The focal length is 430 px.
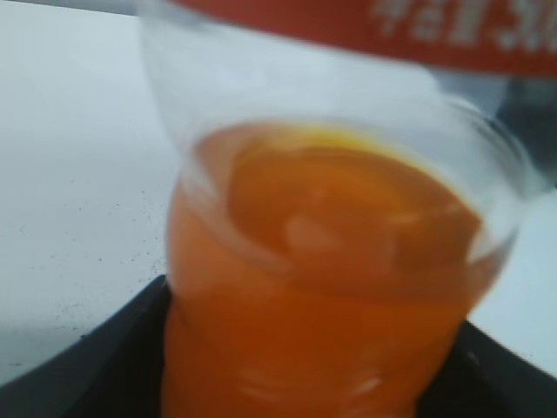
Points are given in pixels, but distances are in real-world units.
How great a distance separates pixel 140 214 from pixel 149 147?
59 millimetres

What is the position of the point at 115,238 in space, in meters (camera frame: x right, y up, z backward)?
(-0.067, -0.018, -0.178)

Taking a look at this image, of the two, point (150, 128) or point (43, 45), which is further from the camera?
point (43, 45)

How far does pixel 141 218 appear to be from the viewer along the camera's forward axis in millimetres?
190

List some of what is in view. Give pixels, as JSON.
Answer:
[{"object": "bottle", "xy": [331, 287]}]

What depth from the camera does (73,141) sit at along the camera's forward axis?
0.766 ft

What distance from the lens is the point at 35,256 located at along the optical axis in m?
0.16

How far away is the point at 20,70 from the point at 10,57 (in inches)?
1.12

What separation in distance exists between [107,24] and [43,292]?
327 millimetres

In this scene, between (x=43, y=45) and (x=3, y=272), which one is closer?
(x=3, y=272)

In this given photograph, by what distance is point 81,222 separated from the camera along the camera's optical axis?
0.18 meters

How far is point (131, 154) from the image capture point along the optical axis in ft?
0.76

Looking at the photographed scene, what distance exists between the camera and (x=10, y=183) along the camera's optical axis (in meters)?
0.20

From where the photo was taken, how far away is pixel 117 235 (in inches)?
7.04

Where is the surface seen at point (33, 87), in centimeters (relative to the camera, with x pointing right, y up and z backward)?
(-15.8, 6.9, -27.9)

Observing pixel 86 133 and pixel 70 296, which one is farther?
pixel 86 133

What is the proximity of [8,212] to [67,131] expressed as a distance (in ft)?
0.24

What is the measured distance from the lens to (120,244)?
17.5cm
